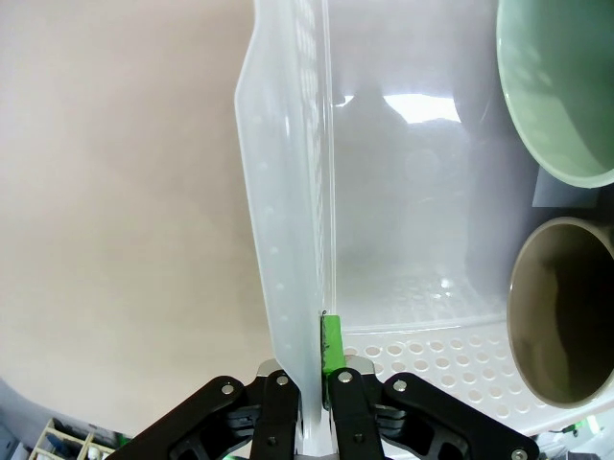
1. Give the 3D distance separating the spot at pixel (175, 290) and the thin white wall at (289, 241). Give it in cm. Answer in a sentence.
The segment joining the spot at pixel (175, 290) and the thin white wall at (289, 241) has a length of 13.6 centimeters.
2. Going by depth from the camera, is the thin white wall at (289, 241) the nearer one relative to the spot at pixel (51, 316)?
yep
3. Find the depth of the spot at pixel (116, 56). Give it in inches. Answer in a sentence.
The spot at pixel (116, 56) lies at roughly 5.1 inches from the camera.
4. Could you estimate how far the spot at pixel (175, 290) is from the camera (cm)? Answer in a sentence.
In this image, the depth of the spot at pixel (175, 290) is roughly 19.1 centimeters.
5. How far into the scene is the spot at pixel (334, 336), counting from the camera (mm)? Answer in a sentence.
From where the picture was taken, the spot at pixel (334, 336) is about 124 millimeters away.
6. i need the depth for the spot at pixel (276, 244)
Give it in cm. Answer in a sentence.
The z-distance from the camera to the spot at pixel (276, 244) is 7.9 centimeters.
